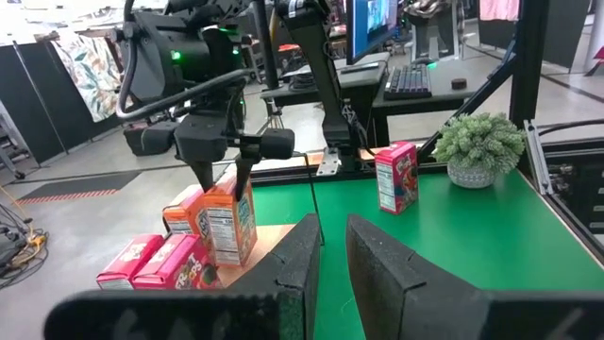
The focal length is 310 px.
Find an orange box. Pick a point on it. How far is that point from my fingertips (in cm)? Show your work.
Where the fingertips would meet: at (333, 226), depth ≈ 11.0 cm
Orange box: at (231, 218), depth ≈ 41.4 cm
Forward = object depth - fingertip depth = 41.4 - 11.0 = 30.4 cm
Right of the fingertips ≈ -10.9 cm
Down from the fingertips ≈ 4.3 cm
Distance = sqrt(forward^2 + right^2 + down^2) = sqrt(30.4^2 + (-10.9)^2 + 4.3^2) = 32.6 cm
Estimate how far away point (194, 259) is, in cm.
35.0
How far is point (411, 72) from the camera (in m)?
1.293
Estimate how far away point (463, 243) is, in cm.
49.2
